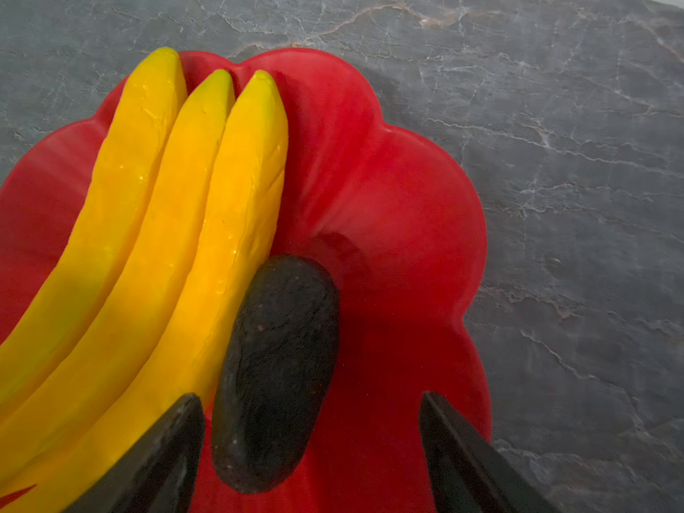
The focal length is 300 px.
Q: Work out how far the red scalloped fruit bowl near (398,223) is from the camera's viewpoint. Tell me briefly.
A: Somewhere near 14.7 centimetres.
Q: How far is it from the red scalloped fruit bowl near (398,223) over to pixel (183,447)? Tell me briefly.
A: About 11.7 centimetres apart.
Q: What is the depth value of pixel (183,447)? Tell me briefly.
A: About 7.6 centimetres.
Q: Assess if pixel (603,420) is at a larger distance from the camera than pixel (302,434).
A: Yes.
